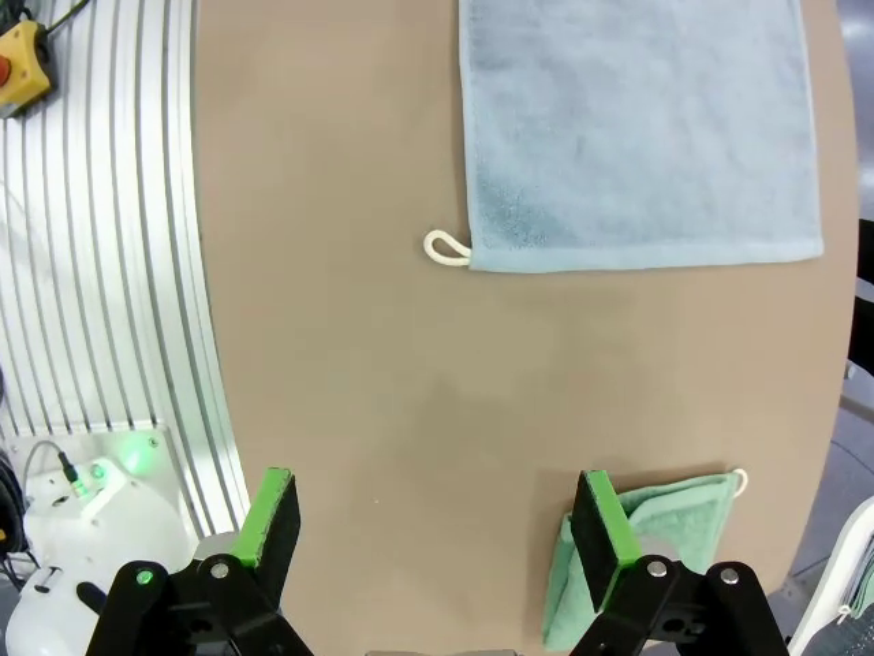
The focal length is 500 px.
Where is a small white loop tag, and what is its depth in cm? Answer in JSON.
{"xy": [439, 235], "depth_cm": 30.9}
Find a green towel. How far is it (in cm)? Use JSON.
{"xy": [684, 513], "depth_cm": 38.2}
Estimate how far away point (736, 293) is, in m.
0.357
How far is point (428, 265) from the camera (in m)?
0.316
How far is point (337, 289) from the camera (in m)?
0.311
